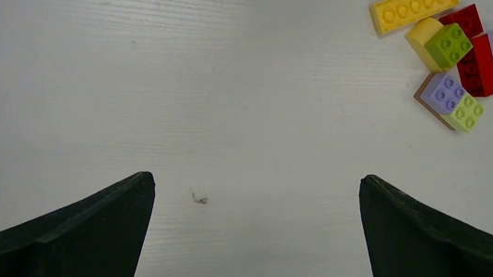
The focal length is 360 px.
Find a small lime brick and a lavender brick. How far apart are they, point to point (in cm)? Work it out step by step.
Small lime brick: at (449, 45), depth: about 35.0 cm
Lavender brick: at (443, 94), depth: about 36.5 cm
Difference in the image plane: about 4.6 cm
Depth difference = 36.5 - 35.0 = 1.5 cm
Distance = sqrt(difference in the image plane^2 + depth difference^2) = sqrt(4.6^2 + 1.5^2) = 4.8 cm
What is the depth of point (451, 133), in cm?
40.7
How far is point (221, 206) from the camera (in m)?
0.363
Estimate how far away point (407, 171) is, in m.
0.401
